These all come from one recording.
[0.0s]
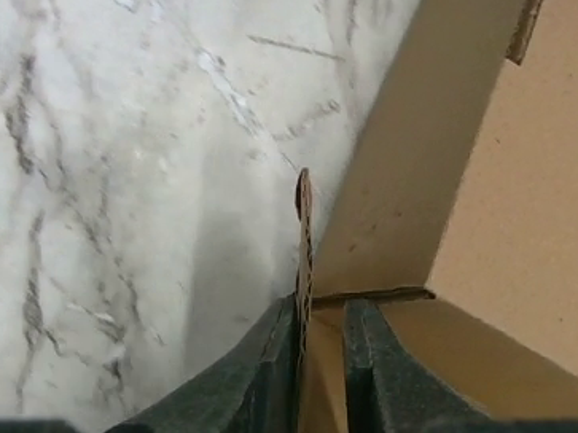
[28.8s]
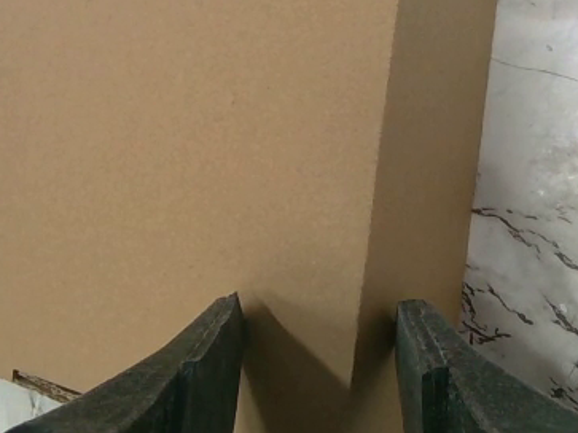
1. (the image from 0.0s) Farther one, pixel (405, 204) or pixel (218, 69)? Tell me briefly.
Looks like pixel (218, 69).
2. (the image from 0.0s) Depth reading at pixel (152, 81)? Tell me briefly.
Around 7.0in.
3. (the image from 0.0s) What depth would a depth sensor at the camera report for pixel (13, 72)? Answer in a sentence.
Pixel (13, 72) sits about 6.4in away.
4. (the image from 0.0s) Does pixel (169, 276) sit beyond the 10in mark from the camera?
no
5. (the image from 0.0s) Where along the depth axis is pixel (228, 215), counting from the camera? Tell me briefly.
About 7.1in.
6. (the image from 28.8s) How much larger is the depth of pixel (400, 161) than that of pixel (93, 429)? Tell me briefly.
Around 2.7in deeper.
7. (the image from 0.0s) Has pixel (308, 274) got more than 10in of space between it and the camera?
no
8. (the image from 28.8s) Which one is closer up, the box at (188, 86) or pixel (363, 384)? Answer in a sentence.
Pixel (363, 384) is nearer the lens.
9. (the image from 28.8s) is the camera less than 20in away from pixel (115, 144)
yes
